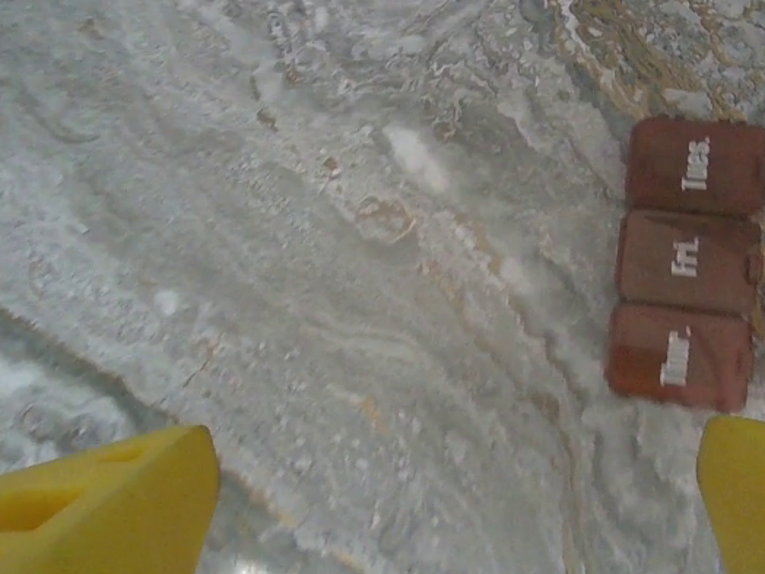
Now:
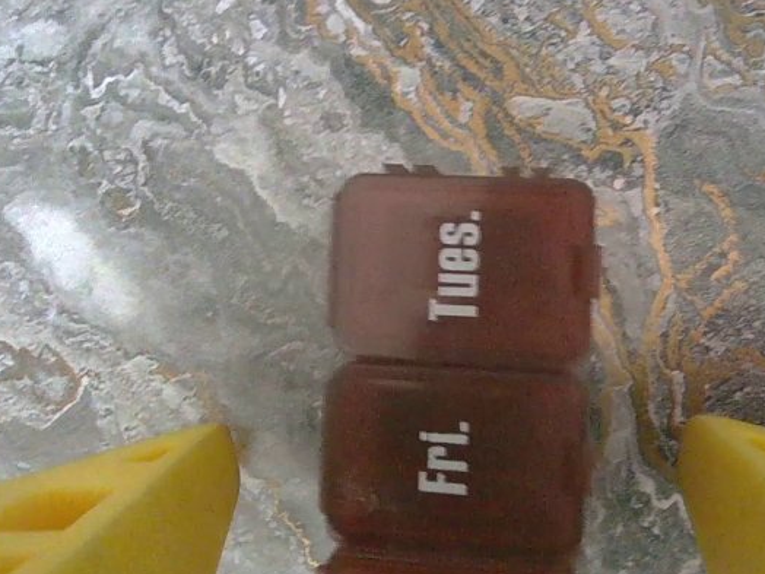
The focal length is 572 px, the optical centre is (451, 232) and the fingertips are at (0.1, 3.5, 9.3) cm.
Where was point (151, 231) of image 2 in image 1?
[458, 145]
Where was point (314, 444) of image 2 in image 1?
[537, 266]
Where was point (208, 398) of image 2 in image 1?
[480, 235]
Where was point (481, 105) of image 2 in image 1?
[647, 92]
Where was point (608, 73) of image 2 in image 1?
[721, 79]
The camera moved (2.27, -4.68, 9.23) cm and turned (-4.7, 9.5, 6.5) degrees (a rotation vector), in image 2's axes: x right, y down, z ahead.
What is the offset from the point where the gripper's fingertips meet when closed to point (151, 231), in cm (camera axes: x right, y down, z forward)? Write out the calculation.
Same point in image 1: (458, 145)
Lens distortion: small
With the camera's turn undone = (458, 145) rotated by (4.7, -9.5, -6.5) degrees = (349, 100)
Shift in x = 349 - 151 = 198 px
Pixels from centre = 349 - 451 = -102 px
Depth = (focal length · move right - pixels from centre · move ahead) / shift = (572 · 2.27 - (-102) · 9.23) / 198 = (1298.44 - (-941.46)) / 198 = 2239.9 / 198 = 11.3 cm
Right of the camera = (x - centre x) · depth / focal length = (151 - 451) · 11.3 / 572 = -5.9 cm
Down from the camera = (y - centre y) · depth / focal length = (231 - 232) · 11.3 / 572 = 0.0 cm
Offset = (right, down, depth) - fingertips = (-5.9, 0.0, 11.3) - (0.1, 3.5, 9.3) = (-6.0, -3.5, 2.0) cm
Between the fingers? no
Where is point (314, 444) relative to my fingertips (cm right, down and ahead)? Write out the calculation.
Same point in image 1: (537, 266)
Lens distortion: small
With the camera's turn undone = (537, 266) rotated by (4.7, -9.5, -6.5) degrees = (442, 214)
Shift in y = 214 - 444 = -230 px
Pixels from centre = 214 - 232 = -18 px
Depth = (focal length · move down - pixels from centre · move ahead) / shift = (572 · (-4.68) - (-18) · 9.23) / (-230) = (-2676.96 - (-166.14)) / (-230) = -2510.82 / (-230) = 10.9 cm
Right of the camera = (x - centre x) · depth / focal length = (314 - 451) · 10.9 / 572 = -2.6 cm
Down from the camera = (y - centre y) · depth / focal length = (444 - 232) · 10.9 / 572 = 4.0 cm
Offset = (right, down, depth) - fingertips = (-2.6, 4.0, 10.9) - (0.1, 3.5, 9.3) = (-2.7, 0.5, 1.6) cm
Between the fingers? maybe
